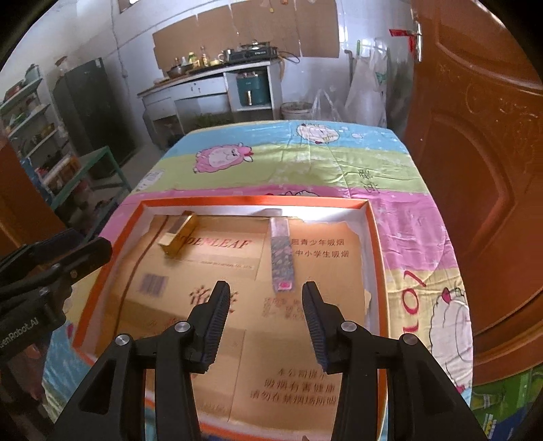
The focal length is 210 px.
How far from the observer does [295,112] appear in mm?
1447

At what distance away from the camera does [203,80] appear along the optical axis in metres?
1.192

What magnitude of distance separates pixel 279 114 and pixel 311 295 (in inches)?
66.94

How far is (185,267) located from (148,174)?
0.946 feet

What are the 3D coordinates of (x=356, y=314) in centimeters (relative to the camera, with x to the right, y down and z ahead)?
(7.7, 7.1, 16.1)

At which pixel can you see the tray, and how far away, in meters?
(373, 237), 0.183 meters

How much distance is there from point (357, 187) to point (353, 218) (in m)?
0.078

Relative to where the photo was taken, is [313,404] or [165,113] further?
[165,113]

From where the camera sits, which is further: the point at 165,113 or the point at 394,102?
the point at 165,113

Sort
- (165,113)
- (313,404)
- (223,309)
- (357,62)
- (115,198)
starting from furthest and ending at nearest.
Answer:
(165,113) → (115,198) → (357,62) → (313,404) → (223,309)

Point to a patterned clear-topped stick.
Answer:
(281,257)

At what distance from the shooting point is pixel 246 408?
0.403 feet

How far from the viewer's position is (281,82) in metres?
1.489

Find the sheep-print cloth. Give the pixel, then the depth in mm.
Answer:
[305, 162], 321 mm

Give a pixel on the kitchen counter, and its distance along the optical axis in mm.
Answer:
[205, 74], 1146 mm

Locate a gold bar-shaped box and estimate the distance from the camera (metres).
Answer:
(178,238), 0.227 metres

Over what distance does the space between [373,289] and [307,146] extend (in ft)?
0.938

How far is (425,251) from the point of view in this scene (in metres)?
0.192

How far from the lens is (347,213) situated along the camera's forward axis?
218 mm

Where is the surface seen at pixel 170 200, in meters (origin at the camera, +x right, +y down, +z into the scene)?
(-0.129, -0.042, 0.255)

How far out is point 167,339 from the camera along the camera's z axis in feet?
0.216

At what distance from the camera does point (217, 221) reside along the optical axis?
255mm
